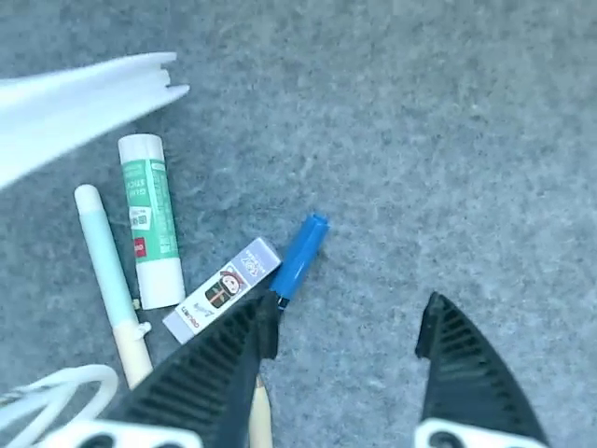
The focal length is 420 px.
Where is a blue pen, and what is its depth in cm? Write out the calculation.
Position in the image: (300, 255)
Edge pixels: (285, 254), (308, 266)
Span in the image = sqrt((308 - 285)**2 + (266 - 254)**2) = 26 px
Actual span ~ 1.2 cm
Distance from the camera = focal length * actual span / span in the image = 420 * 1.2 / 26 = 19.4 cm
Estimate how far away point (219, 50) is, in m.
0.214
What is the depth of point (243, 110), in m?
0.210
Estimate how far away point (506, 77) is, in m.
0.196
